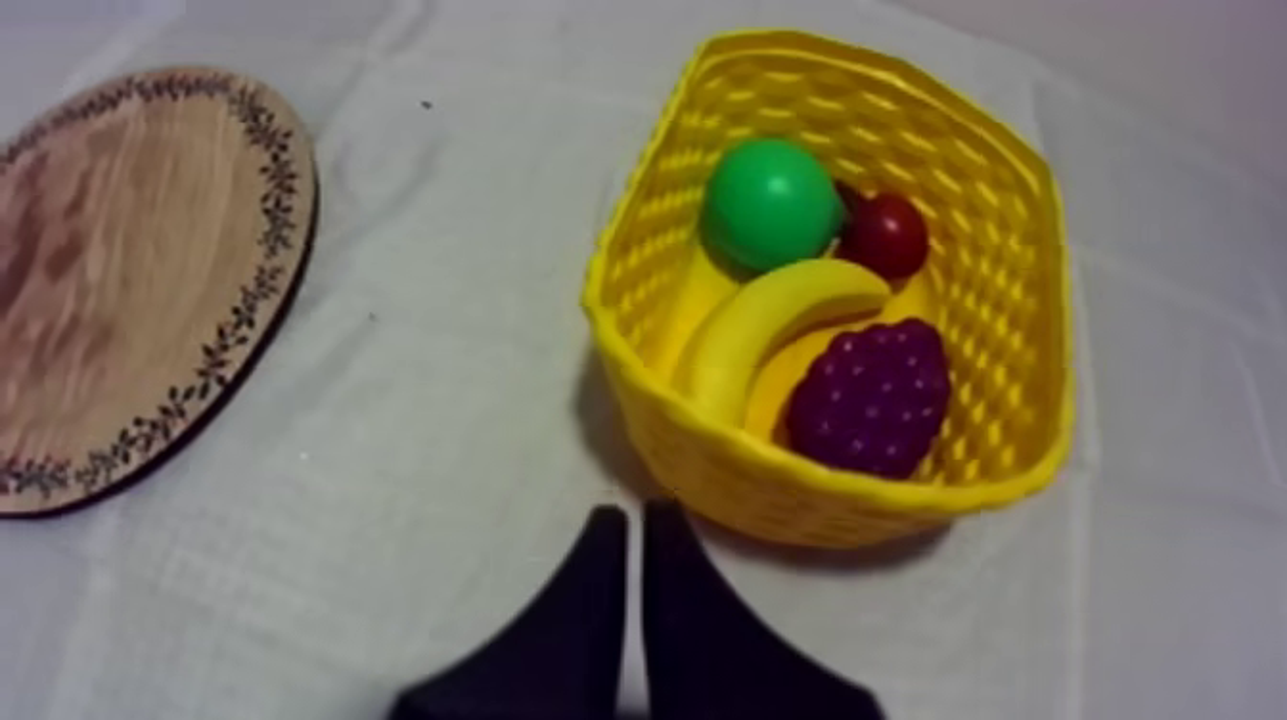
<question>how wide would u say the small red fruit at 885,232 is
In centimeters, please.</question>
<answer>The small red fruit at 885,232 measures 4.3 cm across.</answer>
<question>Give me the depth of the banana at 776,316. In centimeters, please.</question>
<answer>The camera is separated from the banana at 776,316 by 32.4 cm.</answer>
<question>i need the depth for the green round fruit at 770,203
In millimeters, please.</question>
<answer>Relative to the camera, the green round fruit at 770,203 sits at a depth of 337 mm.</answer>
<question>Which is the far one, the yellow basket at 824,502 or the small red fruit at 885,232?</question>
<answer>For the yellow basket at 824,502 versus the small red fruit at 885,232, the deeper object is the small red fruit.</answer>
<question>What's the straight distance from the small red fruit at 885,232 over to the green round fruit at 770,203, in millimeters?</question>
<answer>Between the small red fruit at 885,232 and the green round fruit at 770,203, the distance is 63 mm.</answer>
